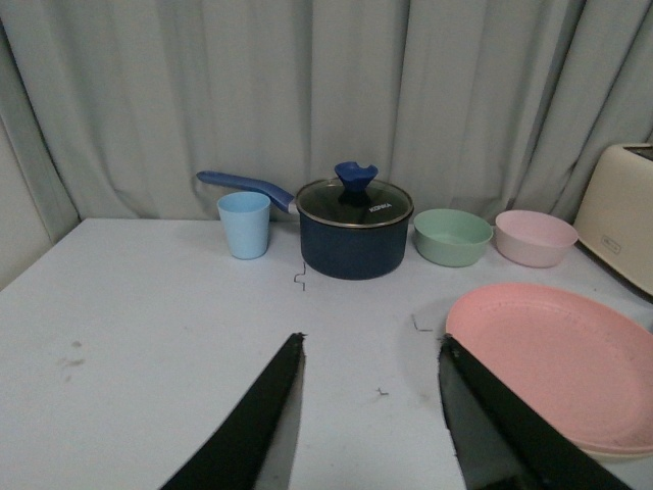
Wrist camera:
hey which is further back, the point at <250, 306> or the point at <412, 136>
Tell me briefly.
the point at <412, 136>

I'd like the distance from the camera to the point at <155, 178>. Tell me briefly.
Roughly 65.0 centimeters from the viewpoint.

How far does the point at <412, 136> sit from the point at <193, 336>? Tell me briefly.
41.5 centimeters

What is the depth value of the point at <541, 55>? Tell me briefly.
Looks like 54.3 centimeters.

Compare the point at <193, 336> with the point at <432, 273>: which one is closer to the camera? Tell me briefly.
It looks like the point at <193, 336> is nearer.

